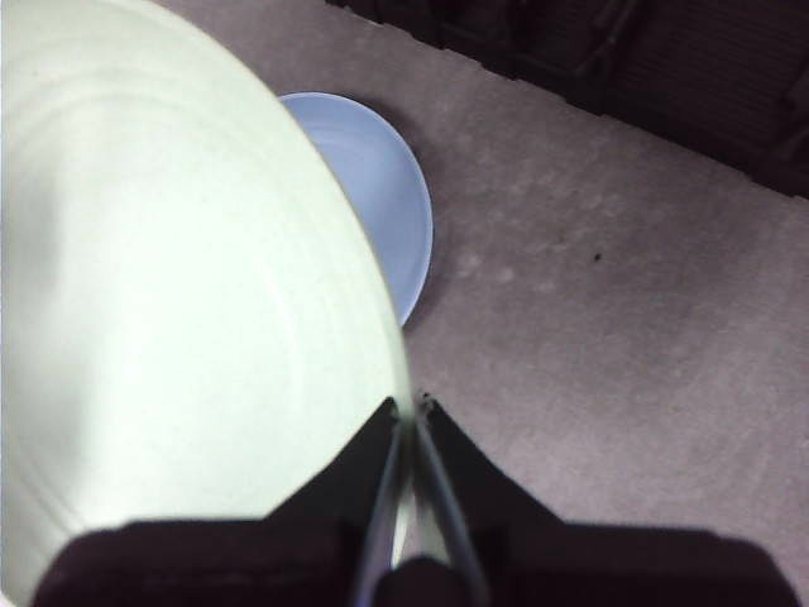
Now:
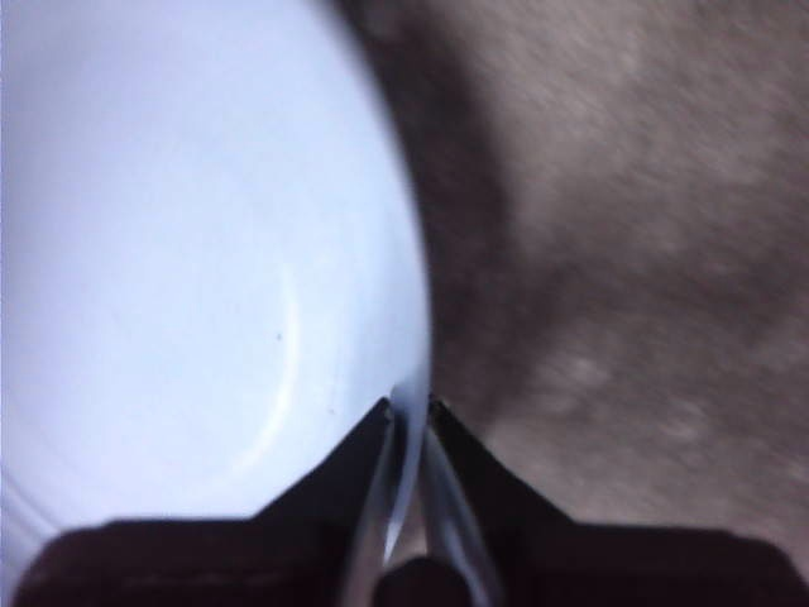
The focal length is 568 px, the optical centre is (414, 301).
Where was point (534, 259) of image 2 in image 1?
[460, 222]
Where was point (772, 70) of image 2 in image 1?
[530, 158]
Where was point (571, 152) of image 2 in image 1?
[471, 185]
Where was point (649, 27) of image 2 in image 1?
[493, 146]
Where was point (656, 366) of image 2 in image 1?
[500, 255]
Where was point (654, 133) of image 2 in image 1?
[496, 179]
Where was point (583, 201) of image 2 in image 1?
[475, 201]
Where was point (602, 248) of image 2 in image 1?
[482, 216]
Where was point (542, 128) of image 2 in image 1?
[462, 178]
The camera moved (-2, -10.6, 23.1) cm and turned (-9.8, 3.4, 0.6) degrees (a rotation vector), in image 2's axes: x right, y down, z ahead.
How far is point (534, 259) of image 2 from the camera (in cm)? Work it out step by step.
Match in image 1: (460, 222)
Lens distortion: small
Corrected for the turn = (460, 222) rotated by (9.8, -3.4, -0.6) degrees = (426, 120)
Shift in y = 120 - 259 = -139 px
Pixels from centre = 120 - 301 = -181 px
Depth = (focal length * move down - pixels from centre * move ahead) / shift = (568 * (-10.6) - (-181) * 23.1) / (-139) = (-6020.8 - (-4181.1)) / (-139) = -1839.7 / (-139) = 13.2 cm
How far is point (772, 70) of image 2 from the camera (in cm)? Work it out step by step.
Match in image 1: (530, 158)
Lens distortion: small
Corrected for the turn = (530, 158) rotated by (9.8, -3.4, -0.6) degrees = (499, 50)
Shift in x = 499 - 772 = -273 px
Pixels from centre = 499 - 414 = 85 px
Depth = (focal length * move right - pixels from centre * move ahead) / shift = (568 * (-2) - 85 * 23.1) / (-273) = (-1136 - 1963.5) / (-273) = -3099.5 / (-273) = 11.4 cm
